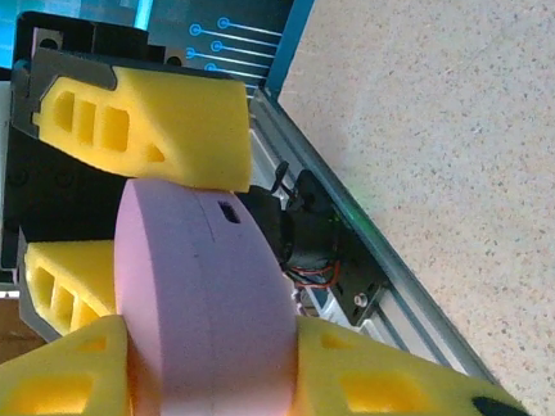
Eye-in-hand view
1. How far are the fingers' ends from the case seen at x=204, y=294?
Distance is 1.9 centimetres.
